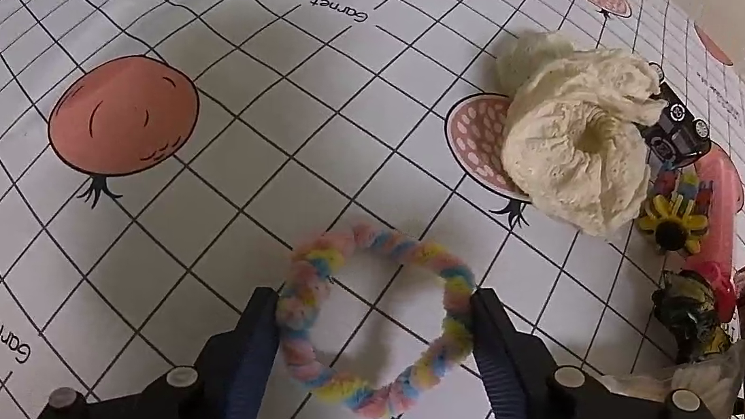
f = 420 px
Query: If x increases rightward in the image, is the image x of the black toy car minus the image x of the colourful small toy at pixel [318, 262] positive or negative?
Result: positive
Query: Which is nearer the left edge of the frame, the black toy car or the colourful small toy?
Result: the colourful small toy
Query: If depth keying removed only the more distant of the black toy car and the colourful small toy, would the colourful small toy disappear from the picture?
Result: no
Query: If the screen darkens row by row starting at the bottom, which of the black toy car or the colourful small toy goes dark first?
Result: the colourful small toy
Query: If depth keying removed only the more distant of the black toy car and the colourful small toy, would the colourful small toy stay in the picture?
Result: yes
